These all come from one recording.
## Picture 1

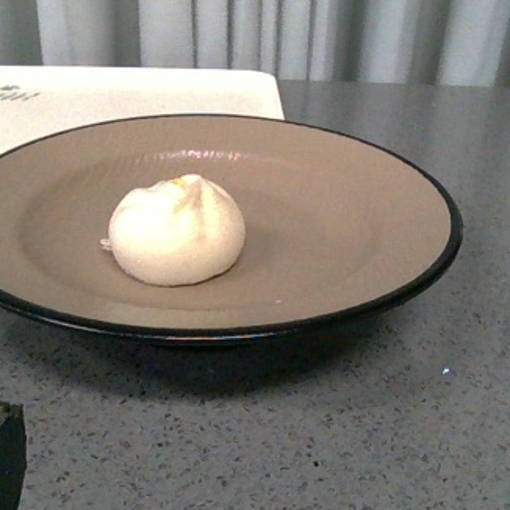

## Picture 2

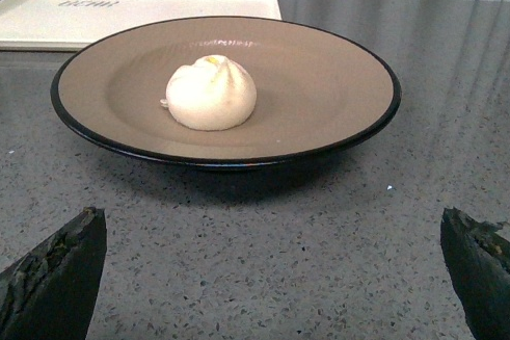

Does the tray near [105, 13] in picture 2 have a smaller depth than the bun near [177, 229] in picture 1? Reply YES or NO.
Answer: NO
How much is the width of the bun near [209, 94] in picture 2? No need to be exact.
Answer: approximately 55 mm
